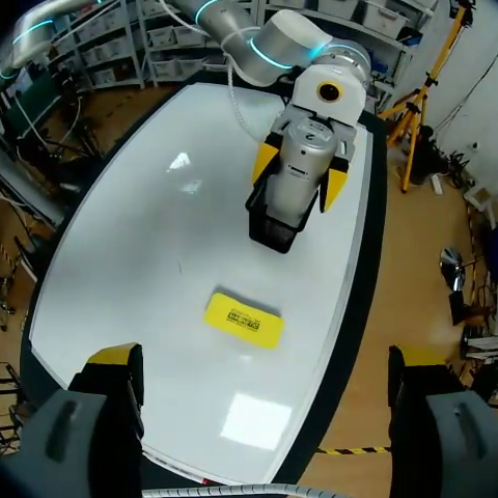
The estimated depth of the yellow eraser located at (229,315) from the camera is 29.6 cm.
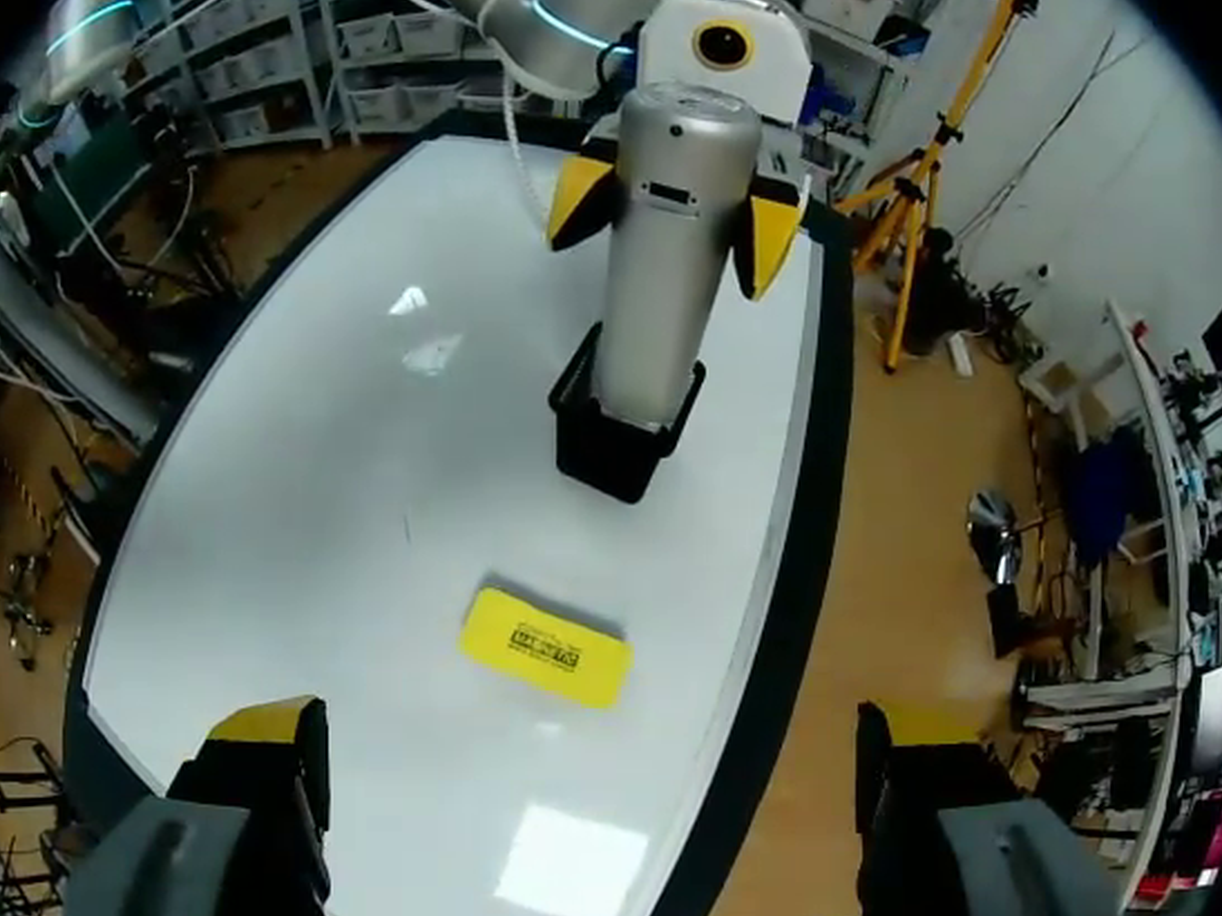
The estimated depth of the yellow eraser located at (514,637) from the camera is 29.6 cm.
